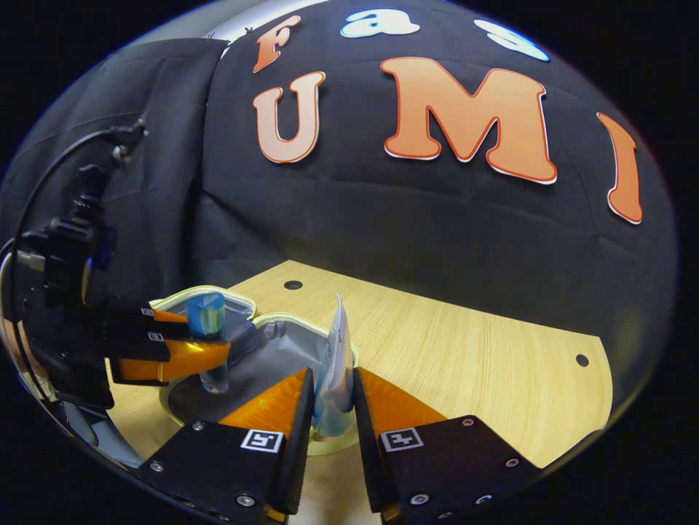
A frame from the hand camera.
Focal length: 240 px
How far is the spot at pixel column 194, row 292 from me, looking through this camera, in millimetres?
485 millimetres
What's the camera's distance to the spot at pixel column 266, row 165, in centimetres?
66.0 centimetres
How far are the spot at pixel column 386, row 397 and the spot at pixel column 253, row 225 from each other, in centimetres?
84.9 centimetres
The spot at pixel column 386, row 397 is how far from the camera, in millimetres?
99 millimetres
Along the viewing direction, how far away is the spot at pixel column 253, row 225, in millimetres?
821 millimetres
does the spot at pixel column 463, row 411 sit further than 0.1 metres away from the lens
yes
